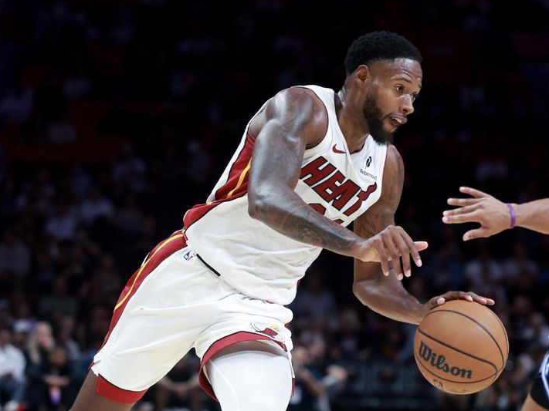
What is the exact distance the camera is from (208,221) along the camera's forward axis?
425 cm

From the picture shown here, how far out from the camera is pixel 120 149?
15.1m

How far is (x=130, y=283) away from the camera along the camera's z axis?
439cm

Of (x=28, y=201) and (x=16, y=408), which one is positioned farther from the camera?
(x=28, y=201)

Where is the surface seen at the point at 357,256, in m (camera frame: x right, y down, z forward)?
(0.33, 0.20, 3.52)

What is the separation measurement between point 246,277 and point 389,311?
2.87 feet

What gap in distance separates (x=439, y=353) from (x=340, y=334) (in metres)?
8.38

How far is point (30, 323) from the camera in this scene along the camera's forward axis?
12053mm

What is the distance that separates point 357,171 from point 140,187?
10168 mm

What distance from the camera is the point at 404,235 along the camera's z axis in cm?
342

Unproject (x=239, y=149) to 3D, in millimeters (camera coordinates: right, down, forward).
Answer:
(-170, -272, 4349)

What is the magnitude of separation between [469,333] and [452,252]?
30.7 ft

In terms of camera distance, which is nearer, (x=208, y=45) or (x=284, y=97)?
(x=284, y=97)

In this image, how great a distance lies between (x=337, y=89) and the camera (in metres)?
15.8

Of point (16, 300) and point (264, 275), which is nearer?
point (264, 275)

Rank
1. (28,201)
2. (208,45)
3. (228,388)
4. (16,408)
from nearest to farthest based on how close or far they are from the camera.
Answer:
1. (228,388)
2. (16,408)
3. (28,201)
4. (208,45)

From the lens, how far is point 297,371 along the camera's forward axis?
11.4m

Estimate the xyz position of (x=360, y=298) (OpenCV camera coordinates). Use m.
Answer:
(0.46, 0.50, 4.76)

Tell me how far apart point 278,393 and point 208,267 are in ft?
2.44

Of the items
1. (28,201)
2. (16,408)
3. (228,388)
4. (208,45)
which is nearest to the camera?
(228,388)

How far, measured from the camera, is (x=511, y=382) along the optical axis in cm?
1124

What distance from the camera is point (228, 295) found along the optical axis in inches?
160

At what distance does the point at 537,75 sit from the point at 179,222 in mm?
8018
